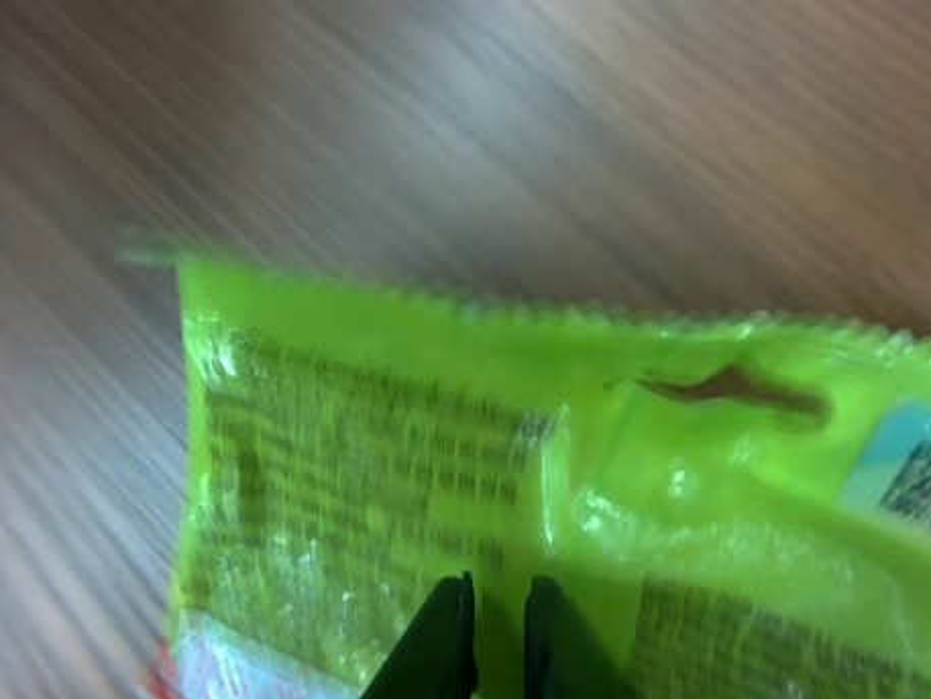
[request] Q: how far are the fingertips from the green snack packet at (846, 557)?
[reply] 0.051 m
